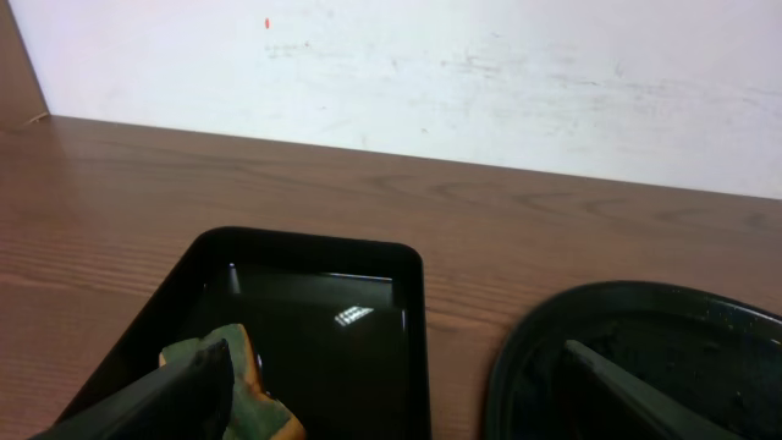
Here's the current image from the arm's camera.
* **range to the small rectangular tray at (321, 293) from gripper tips:** 250 mm.
